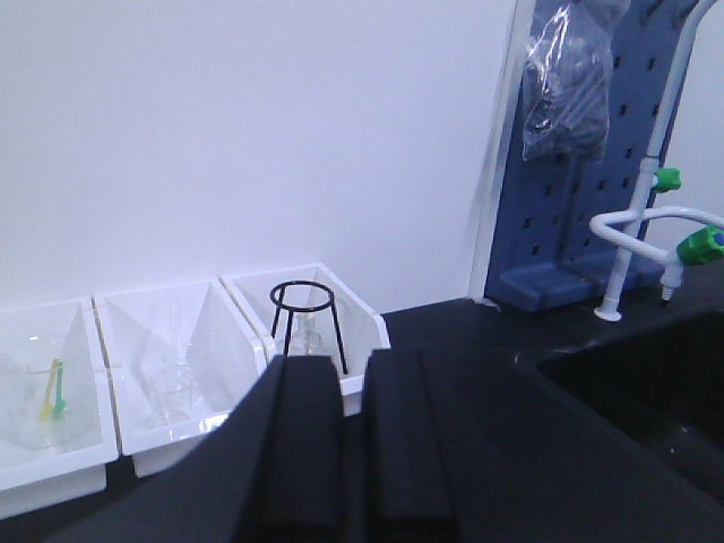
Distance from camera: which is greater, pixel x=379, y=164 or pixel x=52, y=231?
Pixel x=379, y=164

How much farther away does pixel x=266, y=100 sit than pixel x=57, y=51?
5.0 inches

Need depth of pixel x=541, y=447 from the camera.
26.1 inches

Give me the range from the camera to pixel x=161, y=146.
26.3 inches

